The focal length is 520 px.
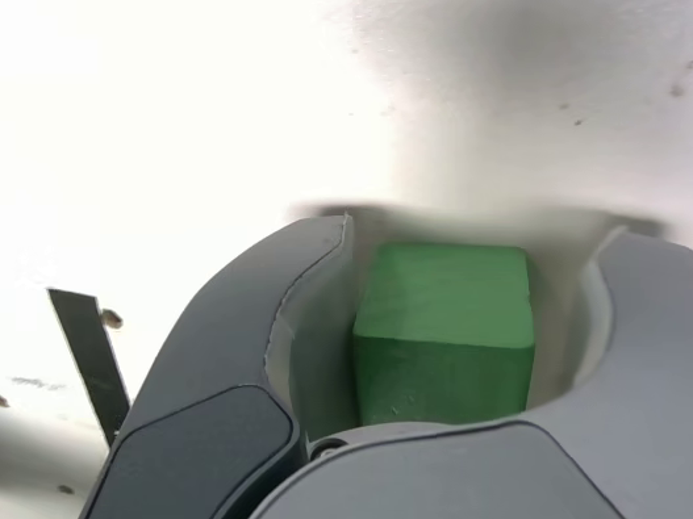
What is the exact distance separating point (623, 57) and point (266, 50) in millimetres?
79

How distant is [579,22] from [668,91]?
2.5 cm

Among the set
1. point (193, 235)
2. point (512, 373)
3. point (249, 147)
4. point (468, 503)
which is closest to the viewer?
point (468, 503)

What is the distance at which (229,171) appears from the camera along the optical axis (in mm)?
143

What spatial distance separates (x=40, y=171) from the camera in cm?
15.8

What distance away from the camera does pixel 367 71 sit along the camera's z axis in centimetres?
12.1

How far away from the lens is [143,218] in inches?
6.27

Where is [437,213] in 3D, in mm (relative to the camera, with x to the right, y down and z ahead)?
(24, -12, 137)

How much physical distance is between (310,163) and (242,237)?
0.03 metres

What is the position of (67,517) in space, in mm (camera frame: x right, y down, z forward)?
(-163, 151, 295)

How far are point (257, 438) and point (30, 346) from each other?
0.18 meters

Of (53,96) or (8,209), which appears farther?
(8,209)

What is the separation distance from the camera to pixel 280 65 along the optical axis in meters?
0.12

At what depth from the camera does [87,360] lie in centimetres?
20.6

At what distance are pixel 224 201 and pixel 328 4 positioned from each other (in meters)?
0.06

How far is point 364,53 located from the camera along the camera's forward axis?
0.12 meters

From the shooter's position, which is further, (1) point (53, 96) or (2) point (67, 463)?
(2) point (67, 463)

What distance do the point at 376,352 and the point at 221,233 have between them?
0.07m

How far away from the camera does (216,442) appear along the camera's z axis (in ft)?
0.22

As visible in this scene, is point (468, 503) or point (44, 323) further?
point (44, 323)

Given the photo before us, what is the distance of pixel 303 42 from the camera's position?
0.394 ft

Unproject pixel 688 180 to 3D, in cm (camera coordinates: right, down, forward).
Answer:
(7.9, -1.8, 11.8)

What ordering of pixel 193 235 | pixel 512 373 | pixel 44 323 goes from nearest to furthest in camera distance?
1. pixel 512 373
2. pixel 193 235
3. pixel 44 323
